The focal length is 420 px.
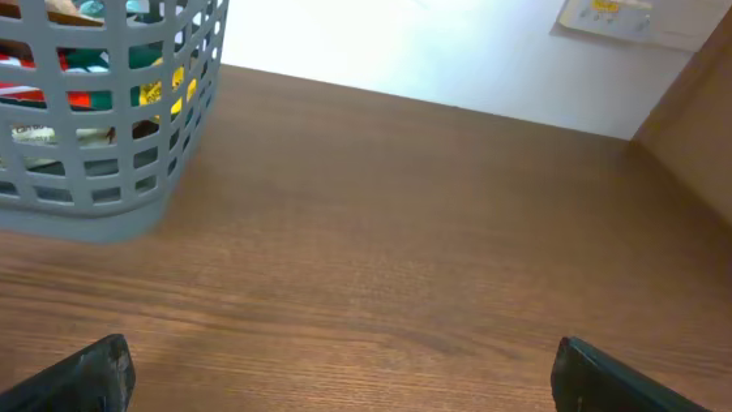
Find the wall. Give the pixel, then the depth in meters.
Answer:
(385, 21), 0.554 meters

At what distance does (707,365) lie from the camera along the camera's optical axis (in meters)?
0.344

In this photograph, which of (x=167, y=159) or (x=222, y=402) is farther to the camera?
(x=167, y=159)

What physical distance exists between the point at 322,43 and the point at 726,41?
1.771 ft

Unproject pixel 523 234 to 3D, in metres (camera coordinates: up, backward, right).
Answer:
(-0.028, -0.425, 0.155)

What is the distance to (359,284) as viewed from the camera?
0.321m

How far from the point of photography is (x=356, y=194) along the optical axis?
0.409 metres

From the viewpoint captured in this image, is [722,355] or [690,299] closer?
[722,355]

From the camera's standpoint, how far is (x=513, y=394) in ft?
0.918

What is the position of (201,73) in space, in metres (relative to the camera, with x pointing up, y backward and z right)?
(0.108, -0.336, -0.134)

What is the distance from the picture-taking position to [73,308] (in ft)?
0.814

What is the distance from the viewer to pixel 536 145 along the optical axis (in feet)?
1.974

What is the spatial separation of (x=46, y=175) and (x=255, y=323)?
0.157m

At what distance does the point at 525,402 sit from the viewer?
0.278m

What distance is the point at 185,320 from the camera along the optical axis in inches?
10.31

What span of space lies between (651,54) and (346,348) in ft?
2.015

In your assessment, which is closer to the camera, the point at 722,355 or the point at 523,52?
the point at 722,355

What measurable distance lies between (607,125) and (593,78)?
0.305 ft
